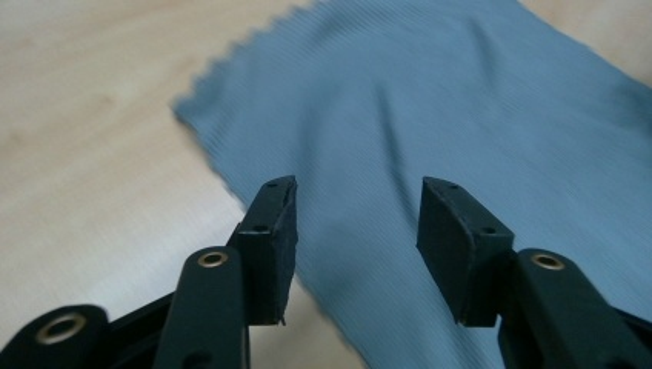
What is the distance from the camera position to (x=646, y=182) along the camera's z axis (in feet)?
0.56

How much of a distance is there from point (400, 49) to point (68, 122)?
7.31 inches

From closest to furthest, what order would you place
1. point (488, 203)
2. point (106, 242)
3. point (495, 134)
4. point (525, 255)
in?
point (525, 255) → point (106, 242) → point (488, 203) → point (495, 134)

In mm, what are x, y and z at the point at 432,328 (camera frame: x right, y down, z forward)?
(42, 57, 131)

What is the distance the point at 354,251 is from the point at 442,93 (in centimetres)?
10.8

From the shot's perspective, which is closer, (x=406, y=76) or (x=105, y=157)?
(x=105, y=157)

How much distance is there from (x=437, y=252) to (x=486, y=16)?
0.21 m

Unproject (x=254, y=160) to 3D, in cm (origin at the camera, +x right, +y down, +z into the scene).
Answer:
(-3.5, -1.2, 16.1)

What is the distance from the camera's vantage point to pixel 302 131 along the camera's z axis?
0.17 m

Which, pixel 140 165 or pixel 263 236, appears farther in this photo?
pixel 140 165

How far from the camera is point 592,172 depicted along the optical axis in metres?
0.17

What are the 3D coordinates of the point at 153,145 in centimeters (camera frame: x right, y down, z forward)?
(-8.4, -1.9, 16.1)

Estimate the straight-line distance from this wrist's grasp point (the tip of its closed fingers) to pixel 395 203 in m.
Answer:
0.05

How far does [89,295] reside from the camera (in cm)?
12.7

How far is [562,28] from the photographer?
227mm

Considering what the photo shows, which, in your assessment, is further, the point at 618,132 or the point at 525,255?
the point at 618,132

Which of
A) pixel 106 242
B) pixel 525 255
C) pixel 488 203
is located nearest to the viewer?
pixel 525 255

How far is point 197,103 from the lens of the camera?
17.4 centimetres

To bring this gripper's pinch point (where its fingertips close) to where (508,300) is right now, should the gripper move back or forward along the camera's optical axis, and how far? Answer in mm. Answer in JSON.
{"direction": "back", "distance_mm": 43}

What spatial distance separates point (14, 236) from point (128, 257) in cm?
4.8

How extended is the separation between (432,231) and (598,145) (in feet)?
0.51

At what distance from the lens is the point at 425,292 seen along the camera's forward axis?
13.7 cm

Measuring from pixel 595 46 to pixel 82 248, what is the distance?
31.5 cm

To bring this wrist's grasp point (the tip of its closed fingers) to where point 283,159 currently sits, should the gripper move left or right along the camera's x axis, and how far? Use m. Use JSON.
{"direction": "left", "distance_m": 0.030}

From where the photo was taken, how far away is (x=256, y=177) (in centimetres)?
15.7

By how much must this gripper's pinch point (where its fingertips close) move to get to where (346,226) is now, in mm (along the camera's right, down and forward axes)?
(0, 11, 35)

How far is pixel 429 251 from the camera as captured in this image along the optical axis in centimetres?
9.2
